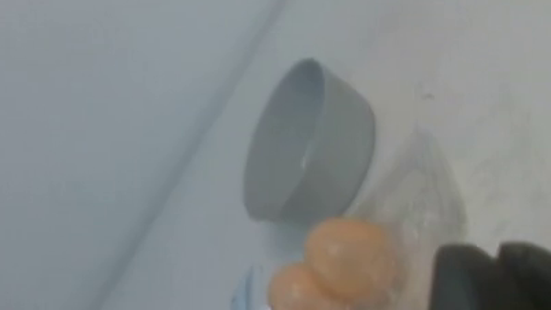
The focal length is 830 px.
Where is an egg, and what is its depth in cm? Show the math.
Location: (350, 253)
Edge pixels: (304, 261), (396, 261)
Size in pixels = 396 - 304 = 92 px
True size: about 5.2 cm
Depth = focal length * true size / size in pixels = 830 * 5.2 / 92 = 46.9 cm
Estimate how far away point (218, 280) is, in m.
0.74
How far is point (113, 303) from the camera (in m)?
1.08
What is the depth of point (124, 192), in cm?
99.2
